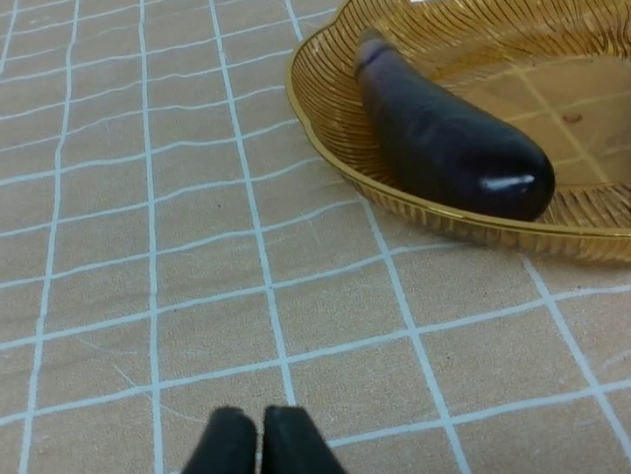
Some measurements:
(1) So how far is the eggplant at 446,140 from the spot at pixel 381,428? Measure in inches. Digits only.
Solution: 4
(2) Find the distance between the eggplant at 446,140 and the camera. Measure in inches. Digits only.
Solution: 12
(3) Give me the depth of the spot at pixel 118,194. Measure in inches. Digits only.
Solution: 15
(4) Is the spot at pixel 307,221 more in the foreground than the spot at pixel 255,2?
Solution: yes
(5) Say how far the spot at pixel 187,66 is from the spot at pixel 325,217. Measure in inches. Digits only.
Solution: 7
